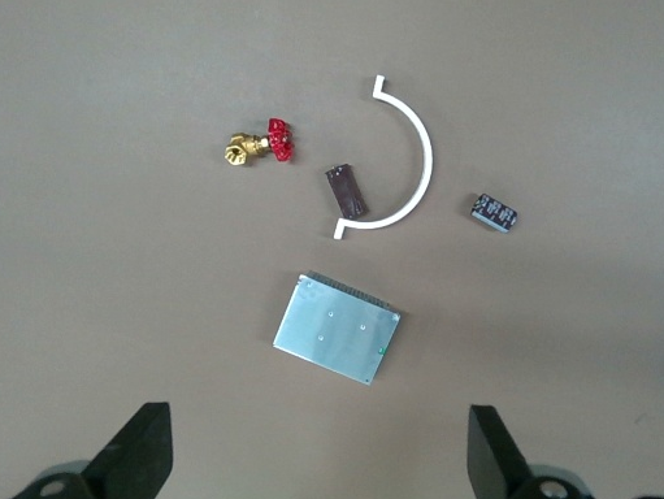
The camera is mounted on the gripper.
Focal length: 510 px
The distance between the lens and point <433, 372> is 0.651m.
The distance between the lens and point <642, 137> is 0.581m.
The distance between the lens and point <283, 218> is 0.635m.
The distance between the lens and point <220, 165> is 0.630m.
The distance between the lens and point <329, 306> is 0.609m.
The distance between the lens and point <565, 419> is 0.647m.
